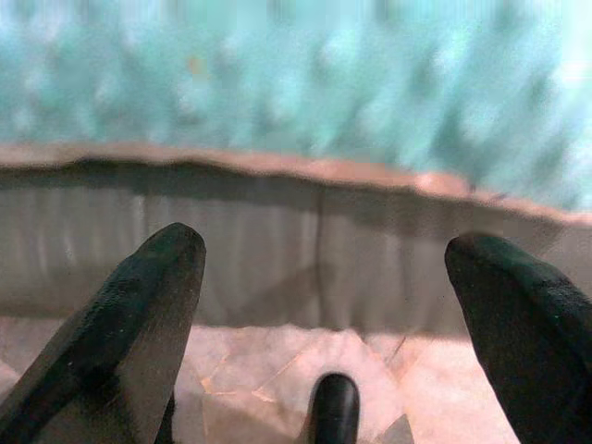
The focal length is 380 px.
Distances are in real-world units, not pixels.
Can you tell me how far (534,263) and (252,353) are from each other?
631mm

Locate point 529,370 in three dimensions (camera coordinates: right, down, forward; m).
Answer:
(0.042, 0.027, 0.068)

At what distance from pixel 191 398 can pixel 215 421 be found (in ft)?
0.19

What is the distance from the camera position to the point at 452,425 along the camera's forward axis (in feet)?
1.97

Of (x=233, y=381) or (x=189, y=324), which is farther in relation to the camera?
(x=233, y=381)

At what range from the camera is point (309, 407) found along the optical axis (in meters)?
0.63

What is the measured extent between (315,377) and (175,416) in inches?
10.97

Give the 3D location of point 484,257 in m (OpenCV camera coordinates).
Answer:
(0.042, 0.008, 0.084)

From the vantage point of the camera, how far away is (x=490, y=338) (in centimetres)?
8.2

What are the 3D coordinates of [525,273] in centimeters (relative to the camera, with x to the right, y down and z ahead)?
(4.5, 1.0, 7.3)

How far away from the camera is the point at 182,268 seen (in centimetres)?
8.3

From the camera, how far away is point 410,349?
62.5 centimetres

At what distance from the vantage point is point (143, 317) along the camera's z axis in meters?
0.06

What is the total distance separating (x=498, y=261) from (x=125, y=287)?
0.07m

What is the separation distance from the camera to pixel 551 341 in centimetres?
6.2

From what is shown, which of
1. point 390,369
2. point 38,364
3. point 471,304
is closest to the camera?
point 38,364

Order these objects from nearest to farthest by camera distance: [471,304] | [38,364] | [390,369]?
[38,364]
[471,304]
[390,369]

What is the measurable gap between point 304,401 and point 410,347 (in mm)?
200

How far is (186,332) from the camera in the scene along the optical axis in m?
0.09

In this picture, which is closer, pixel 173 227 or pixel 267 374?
pixel 173 227

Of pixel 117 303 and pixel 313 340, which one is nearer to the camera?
pixel 117 303

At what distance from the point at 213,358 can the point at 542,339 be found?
0.67 m

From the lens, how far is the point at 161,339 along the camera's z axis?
0.228ft
